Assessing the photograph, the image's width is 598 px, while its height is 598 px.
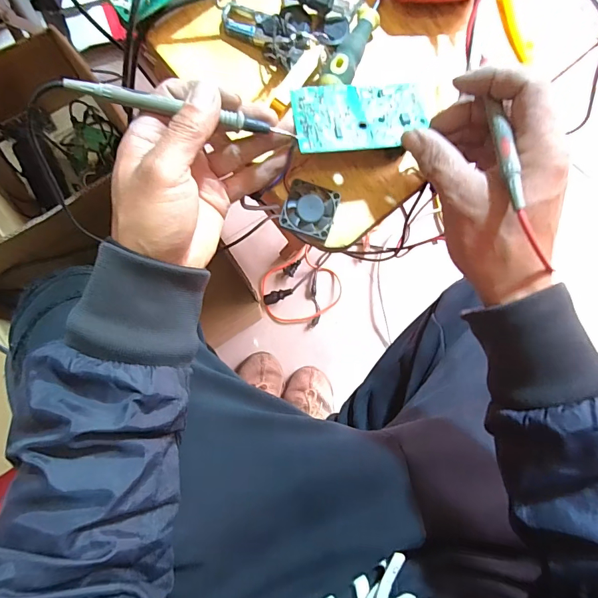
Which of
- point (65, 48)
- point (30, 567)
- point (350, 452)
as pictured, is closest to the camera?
point (30, 567)

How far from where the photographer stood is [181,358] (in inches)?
10.99

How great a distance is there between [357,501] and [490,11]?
1.490ft

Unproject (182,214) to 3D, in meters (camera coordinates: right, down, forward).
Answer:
(-0.072, -0.052, 0.239)

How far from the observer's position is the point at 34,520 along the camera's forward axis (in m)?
0.24

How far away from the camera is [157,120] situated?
0.25m

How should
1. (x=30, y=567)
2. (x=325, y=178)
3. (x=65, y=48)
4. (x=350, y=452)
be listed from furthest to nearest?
(x=65, y=48), (x=350, y=452), (x=325, y=178), (x=30, y=567)

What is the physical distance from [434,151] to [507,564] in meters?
0.37

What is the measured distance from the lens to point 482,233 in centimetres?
23.8

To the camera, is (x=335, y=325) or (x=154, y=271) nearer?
(x=154, y=271)

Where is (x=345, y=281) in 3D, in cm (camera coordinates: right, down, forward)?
(10.4, -3.9, 85.8)

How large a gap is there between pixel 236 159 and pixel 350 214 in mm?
97

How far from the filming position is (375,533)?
0.34 metres

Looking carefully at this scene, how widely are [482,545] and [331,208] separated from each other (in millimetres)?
340

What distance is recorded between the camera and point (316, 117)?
0.28 meters

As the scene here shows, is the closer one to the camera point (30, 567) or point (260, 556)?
point (30, 567)

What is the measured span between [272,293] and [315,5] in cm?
56.6

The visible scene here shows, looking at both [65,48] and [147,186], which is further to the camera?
[65,48]

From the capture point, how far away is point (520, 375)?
0.826 feet

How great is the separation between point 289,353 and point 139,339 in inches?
23.30

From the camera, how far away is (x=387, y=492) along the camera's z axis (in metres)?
0.35

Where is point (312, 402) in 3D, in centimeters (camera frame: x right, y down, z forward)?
(2.5, 19.3, 72.4)

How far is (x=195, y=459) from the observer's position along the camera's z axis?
0.32 m
